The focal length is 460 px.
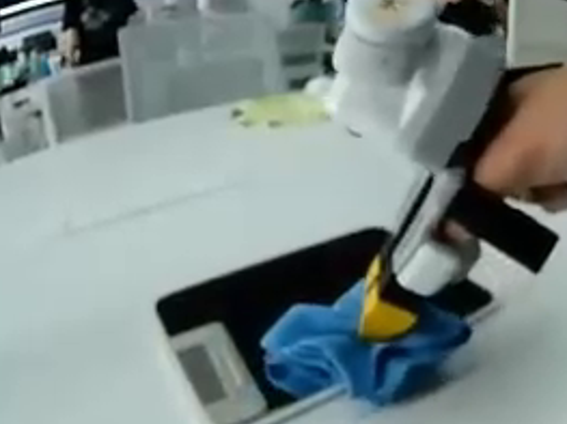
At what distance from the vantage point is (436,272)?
0.716 ft

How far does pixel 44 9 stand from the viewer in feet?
16.207

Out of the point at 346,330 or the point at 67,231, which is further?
the point at 67,231

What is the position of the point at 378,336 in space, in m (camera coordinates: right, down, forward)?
(0.056, 0.074, 0.260)

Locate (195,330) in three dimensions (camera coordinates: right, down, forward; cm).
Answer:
(-6.7, 8.5, 32.7)

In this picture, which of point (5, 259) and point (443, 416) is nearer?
point (443, 416)

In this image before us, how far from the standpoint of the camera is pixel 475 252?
22.1 cm

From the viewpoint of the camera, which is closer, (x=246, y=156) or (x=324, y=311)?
(x=324, y=311)

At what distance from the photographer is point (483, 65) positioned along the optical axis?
17.9cm

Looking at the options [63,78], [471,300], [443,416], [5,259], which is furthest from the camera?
[63,78]

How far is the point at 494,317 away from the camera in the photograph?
308 mm

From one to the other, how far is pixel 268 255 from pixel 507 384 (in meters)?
0.245

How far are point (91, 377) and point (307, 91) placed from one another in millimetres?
932

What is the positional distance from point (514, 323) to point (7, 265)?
1.774 ft

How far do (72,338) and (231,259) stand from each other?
164 millimetres

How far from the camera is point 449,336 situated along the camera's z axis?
261 mm

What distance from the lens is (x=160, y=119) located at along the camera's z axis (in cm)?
113.7

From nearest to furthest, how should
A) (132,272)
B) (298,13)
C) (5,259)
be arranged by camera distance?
(132,272) → (5,259) → (298,13)

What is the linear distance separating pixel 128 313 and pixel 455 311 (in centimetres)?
26.3

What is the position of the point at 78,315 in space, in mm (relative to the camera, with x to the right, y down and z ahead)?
(-184, 83, 369)

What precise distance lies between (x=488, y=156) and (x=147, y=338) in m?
0.269

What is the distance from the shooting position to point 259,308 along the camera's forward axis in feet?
1.119

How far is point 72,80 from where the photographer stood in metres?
1.716
